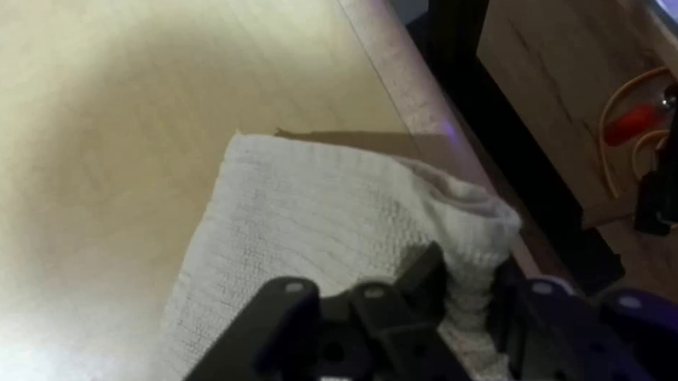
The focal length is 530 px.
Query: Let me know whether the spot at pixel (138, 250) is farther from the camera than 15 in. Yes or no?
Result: no
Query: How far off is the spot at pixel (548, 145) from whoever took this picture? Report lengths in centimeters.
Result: Approximately 104.9 cm.
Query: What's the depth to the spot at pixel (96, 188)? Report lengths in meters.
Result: Approximately 0.285 m.
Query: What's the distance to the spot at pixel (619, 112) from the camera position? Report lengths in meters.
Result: It's roughly 1.037 m from the lens.
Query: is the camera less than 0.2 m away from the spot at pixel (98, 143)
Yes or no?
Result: no
